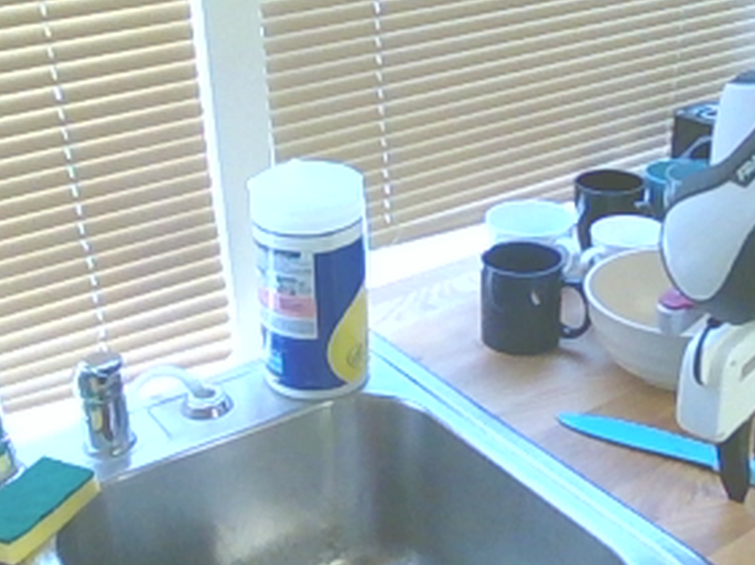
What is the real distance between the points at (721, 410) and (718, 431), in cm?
1.7
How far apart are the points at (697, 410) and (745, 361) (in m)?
0.05
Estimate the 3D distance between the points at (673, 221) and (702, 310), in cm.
5.8
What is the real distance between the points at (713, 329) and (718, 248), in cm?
13.5
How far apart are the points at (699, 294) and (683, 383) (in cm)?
13.6
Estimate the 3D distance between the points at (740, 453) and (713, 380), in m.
0.10
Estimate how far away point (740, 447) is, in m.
0.82
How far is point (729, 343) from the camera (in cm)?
75.5
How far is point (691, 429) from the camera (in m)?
0.78
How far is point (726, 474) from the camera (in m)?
0.84
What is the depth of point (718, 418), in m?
0.76
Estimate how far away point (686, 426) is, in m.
0.78
